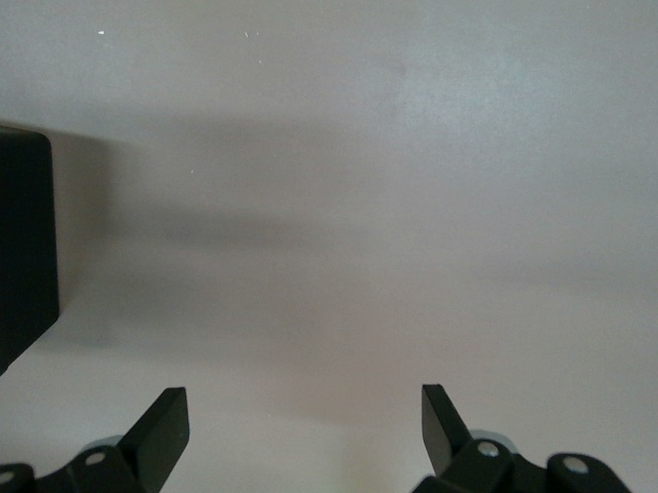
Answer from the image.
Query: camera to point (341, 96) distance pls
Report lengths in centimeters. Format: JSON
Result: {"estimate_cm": 38.7}
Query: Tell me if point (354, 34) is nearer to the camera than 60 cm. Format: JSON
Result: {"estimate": true}
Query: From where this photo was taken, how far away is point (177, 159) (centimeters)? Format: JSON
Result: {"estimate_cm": 41.3}
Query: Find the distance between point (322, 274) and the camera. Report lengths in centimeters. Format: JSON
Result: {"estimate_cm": 44.9}
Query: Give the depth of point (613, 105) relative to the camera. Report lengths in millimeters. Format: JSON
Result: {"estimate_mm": 381}
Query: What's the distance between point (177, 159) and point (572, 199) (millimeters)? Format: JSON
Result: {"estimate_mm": 414}
